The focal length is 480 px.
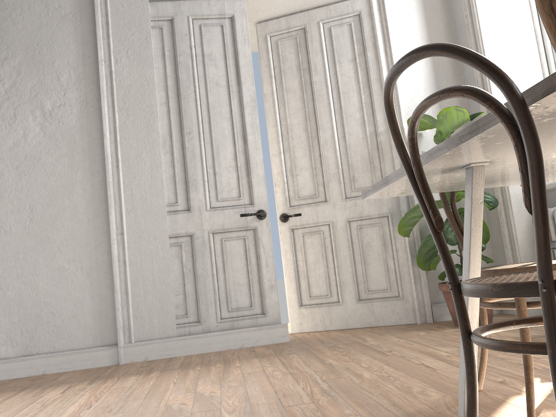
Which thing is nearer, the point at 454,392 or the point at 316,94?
the point at 454,392

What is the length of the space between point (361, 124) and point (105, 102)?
2.08m

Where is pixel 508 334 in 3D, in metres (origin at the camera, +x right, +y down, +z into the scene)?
(1.38, 0.73, 2.88)

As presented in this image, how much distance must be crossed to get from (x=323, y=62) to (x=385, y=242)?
1.65 metres

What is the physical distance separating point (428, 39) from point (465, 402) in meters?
3.46

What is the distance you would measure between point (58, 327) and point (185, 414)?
6.40 feet

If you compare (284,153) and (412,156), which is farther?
(284,153)

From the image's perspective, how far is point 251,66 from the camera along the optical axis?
12.9ft

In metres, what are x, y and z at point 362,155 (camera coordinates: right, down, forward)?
(0.72, -0.48, 4.07)

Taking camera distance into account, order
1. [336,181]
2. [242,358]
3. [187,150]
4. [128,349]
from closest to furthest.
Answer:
[242,358] → [128,349] → [187,150] → [336,181]

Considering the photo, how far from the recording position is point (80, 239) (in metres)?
3.57

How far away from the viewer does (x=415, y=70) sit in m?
4.10

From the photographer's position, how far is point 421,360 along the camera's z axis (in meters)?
2.44

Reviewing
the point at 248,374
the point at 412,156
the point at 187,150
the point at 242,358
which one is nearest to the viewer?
the point at 412,156

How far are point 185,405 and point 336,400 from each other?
66 centimetres

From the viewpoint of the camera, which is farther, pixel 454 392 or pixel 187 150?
pixel 187 150

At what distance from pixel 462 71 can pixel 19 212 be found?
3732 millimetres

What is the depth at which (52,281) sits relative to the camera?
3.51 m

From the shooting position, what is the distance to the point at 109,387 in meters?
2.66

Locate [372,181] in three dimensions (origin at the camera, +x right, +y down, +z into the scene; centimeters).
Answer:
(79, -26, 402)

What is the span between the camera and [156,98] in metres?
3.79

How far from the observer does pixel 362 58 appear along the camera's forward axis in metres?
4.14

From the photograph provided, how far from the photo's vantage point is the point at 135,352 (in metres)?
3.48
